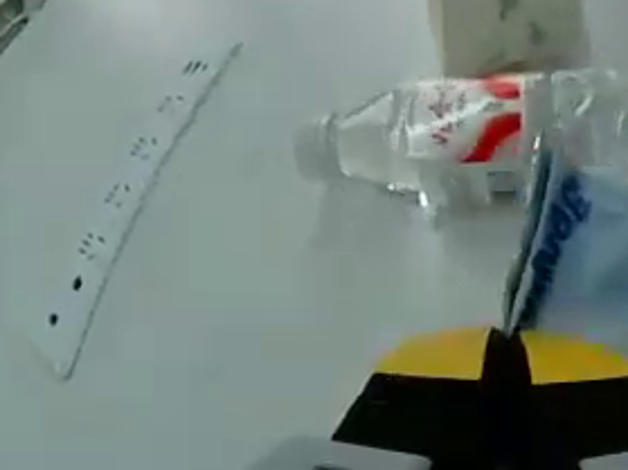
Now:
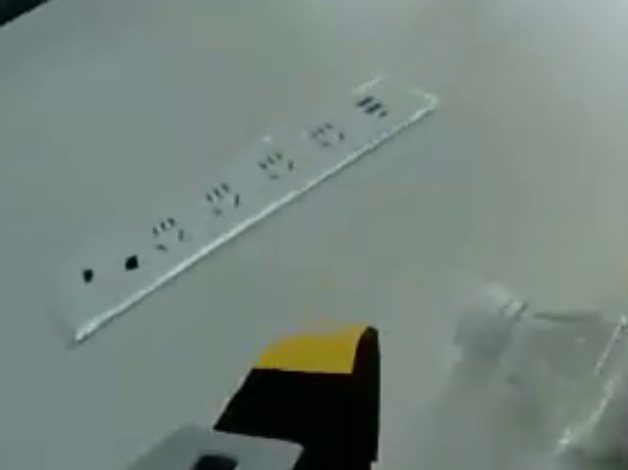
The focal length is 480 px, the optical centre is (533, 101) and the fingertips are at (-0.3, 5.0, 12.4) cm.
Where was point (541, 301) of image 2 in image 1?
[346, 107]
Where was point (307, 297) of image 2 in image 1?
[204, 230]
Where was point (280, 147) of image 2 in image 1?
[140, 133]
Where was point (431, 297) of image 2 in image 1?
[284, 164]
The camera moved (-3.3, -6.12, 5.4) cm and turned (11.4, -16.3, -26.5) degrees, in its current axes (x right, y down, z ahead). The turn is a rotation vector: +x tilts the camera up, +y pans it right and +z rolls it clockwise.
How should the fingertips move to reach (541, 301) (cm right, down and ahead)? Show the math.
Match in image 1: (346, 107)
Lens distortion: too large to triangulate
Estimated depth ≈ 22.2 cm
Right of the camera ≈ 0.4 cm
Down from the camera ≈ 9.8 cm
From the fingertips = (right, down, depth) − fingertips = (0.4, 9.8, 22.2) − (-0.3, 5.0, 12.4) = (0.7, 4.8, 9.8) cm
Would the fingertips close on that exact spot? no
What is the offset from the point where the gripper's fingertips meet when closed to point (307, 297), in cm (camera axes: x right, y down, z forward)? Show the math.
Match in image 1: (204, 230)
Lens distortion: too large to triangulate
Estimated depth ≈ 20.9 cm
Right of the camera ≈ -11.4 cm
Down from the camera ≈ 9.9 cm
From the fingertips = (right, down, depth) − fingertips = (-11.4, 9.9, 20.9) − (-0.3, 5.0, 12.4) = (-11.1, 4.9, 8.5) cm
Would the fingertips close on that exact spot? no
